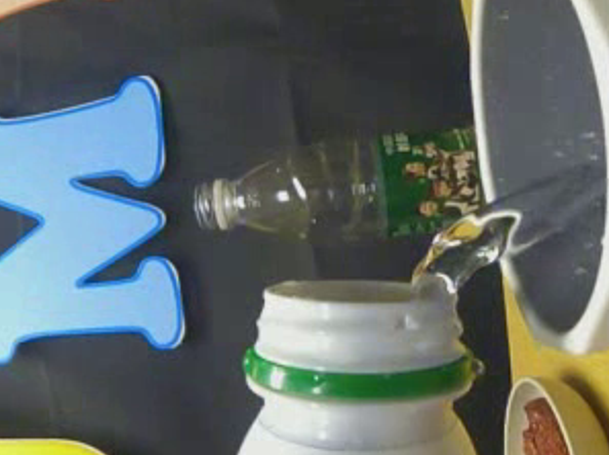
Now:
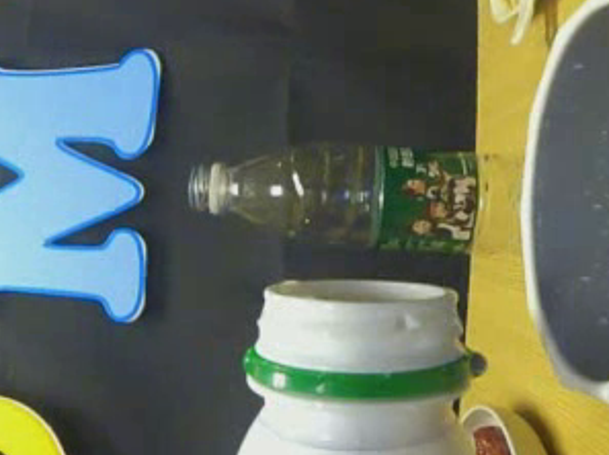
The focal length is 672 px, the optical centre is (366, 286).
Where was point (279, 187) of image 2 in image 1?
[284, 192]
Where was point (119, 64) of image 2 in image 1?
[117, 95]
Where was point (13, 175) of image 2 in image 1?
[33, 221]
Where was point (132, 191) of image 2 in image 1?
[153, 219]
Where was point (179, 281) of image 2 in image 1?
[215, 302]
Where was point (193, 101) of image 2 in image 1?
[196, 121]
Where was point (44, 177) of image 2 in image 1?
[64, 218]
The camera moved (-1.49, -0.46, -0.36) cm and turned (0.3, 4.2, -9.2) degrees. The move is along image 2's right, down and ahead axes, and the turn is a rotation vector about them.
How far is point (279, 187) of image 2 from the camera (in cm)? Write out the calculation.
Match in image 1: (284, 192)
Lens distortion: too large to triangulate
Depth by eye ~ 36.8 cm
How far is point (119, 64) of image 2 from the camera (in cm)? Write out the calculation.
Match in image 1: (117, 95)
Lens distortion: too large to triangulate
Depth by eye ~ 74.9 cm
